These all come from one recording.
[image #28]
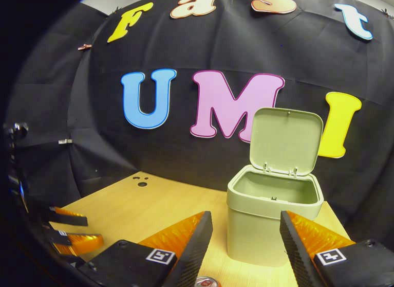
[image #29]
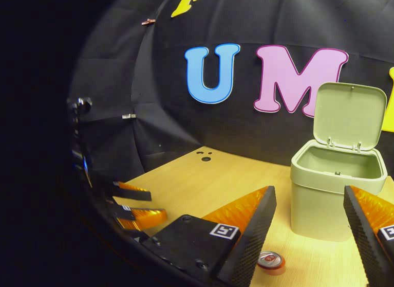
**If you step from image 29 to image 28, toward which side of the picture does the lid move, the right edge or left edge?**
left edge

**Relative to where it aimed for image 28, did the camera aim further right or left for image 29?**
left

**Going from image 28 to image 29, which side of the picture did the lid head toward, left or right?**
right

